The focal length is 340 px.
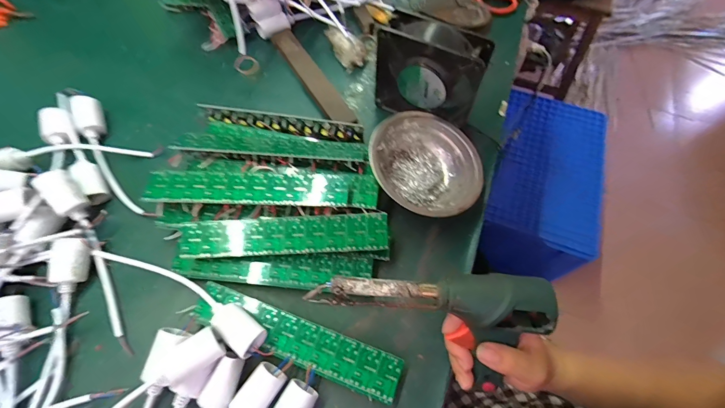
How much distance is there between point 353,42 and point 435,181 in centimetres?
23.6

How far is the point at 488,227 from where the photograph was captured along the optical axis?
3.024ft

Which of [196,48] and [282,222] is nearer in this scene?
[282,222]

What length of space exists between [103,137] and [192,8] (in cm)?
26.3

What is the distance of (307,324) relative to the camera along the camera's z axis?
325 millimetres

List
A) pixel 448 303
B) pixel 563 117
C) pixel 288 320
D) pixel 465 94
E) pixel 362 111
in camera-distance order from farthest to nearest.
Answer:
pixel 563 117, pixel 362 111, pixel 465 94, pixel 288 320, pixel 448 303

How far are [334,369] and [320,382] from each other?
0.021 m

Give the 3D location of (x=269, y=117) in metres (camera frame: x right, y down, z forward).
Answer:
(-0.113, -0.105, 0.415)

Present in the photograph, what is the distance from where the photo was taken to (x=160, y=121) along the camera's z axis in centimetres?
45.3

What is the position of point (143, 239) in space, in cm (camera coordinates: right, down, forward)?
(-23.9, 3.9, 37.3)

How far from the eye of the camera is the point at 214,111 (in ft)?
1.374

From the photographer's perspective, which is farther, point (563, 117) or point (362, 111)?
point (563, 117)

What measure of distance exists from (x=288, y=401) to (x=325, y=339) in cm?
5.8

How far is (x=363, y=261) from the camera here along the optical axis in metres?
0.352

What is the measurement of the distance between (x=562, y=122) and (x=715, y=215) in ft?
2.215

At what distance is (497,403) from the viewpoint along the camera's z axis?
40.7 cm

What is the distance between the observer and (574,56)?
142.1cm

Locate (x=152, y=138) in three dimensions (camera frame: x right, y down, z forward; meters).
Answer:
(-0.269, -0.084, 0.436)

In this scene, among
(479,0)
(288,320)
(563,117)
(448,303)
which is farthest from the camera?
(563,117)

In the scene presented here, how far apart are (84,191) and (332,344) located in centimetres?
32.0

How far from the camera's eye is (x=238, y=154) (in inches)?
14.43

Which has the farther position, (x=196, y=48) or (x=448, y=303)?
(x=196, y=48)

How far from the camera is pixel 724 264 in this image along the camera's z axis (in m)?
1.177
